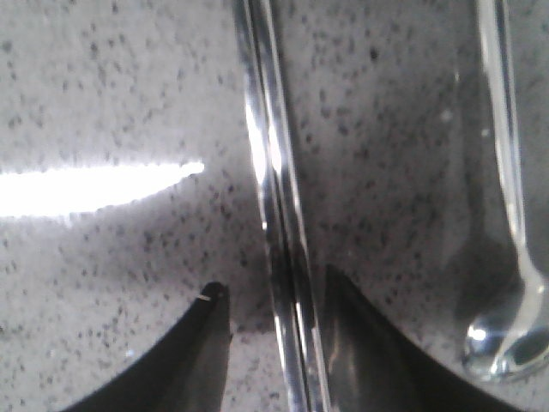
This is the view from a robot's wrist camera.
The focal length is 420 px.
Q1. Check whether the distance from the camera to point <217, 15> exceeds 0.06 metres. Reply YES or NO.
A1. YES

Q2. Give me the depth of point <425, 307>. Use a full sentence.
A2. The depth of point <425, 307> is 0.136 metres.

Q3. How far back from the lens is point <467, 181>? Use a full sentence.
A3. The camera's distance to point <467, 181> comes out to 0.125 metres.

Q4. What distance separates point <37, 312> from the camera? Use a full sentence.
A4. Along the camera's viewing axis, point <37, 312> is 0.129 metres out.

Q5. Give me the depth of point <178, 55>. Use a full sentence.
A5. Looking through the camera, point <178, 55> is about 0.111 metres away.

